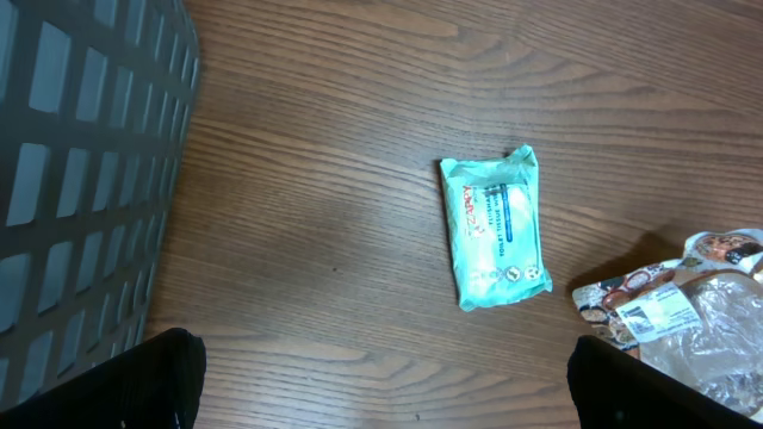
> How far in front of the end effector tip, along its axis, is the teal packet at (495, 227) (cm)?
approximately 20.3 centimeters
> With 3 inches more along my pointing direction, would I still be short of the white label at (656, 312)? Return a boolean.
true
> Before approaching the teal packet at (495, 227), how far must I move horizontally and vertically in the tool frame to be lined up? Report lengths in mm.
right 89 millimeters; down 71 millimeters
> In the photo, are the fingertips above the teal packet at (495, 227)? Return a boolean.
false
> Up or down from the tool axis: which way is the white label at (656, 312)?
down
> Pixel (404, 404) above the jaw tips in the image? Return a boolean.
false
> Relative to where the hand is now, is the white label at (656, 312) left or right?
right
